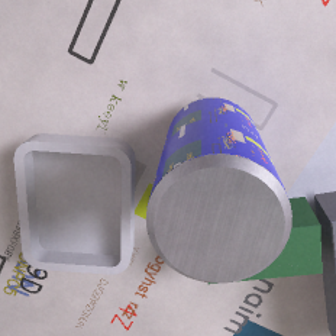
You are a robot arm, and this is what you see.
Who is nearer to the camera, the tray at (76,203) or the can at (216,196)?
can
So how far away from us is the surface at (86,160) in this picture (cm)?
29.6
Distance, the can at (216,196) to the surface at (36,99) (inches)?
6.9
